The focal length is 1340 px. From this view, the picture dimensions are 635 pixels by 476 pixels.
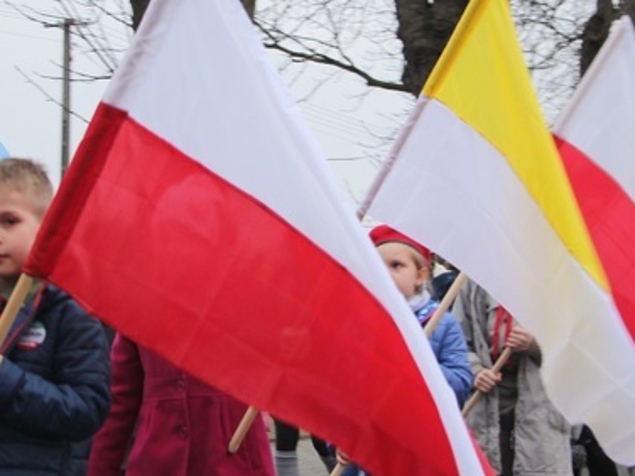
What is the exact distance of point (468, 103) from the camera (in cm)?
476

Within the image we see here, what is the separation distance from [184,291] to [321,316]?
372 mm

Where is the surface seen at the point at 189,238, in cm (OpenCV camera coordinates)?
(-34, 0, 358)

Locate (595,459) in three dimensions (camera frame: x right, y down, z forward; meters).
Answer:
(1.41, 1.13, 6.82)

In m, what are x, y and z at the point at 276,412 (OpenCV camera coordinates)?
(-0.11, 0.45, 3.47)

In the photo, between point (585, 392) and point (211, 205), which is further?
point (585, 392)

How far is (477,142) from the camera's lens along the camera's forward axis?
471 centimetres

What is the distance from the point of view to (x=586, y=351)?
14.2 feet

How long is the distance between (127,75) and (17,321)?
2.43ft

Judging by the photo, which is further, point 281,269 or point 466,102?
point 466,102

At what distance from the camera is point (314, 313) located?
3.58 meters

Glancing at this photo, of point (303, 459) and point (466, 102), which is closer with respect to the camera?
point (466, 102)

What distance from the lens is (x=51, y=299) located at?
3.75 meters

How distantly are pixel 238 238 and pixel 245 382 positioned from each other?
387 mm

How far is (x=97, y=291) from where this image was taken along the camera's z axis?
3.46 metres

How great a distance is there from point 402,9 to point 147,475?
968 centimetres

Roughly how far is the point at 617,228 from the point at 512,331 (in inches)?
27.7

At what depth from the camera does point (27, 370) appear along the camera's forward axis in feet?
11.9

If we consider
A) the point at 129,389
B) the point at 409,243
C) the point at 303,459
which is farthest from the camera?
the point at 303,459

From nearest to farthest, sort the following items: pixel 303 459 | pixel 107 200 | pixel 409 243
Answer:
pixel 107 200, pixel 409 243, pixel 303 459

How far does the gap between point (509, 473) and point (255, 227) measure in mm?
2667

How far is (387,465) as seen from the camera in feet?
11.5

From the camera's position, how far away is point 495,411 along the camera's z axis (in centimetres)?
589
